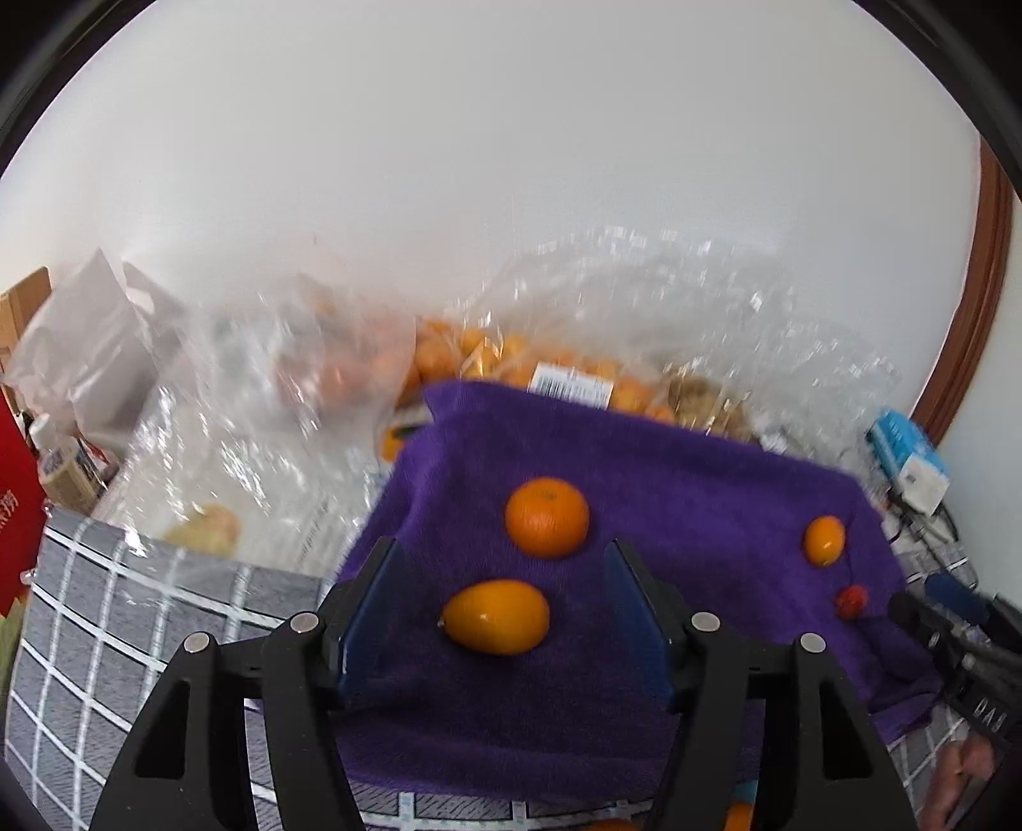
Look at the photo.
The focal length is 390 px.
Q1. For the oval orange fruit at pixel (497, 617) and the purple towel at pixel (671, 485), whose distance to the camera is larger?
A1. purple towel

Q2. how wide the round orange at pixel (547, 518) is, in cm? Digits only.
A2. 4.2

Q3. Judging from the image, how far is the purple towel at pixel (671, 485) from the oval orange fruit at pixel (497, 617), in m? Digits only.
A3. 0.159

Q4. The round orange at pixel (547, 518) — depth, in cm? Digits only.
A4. 17.9

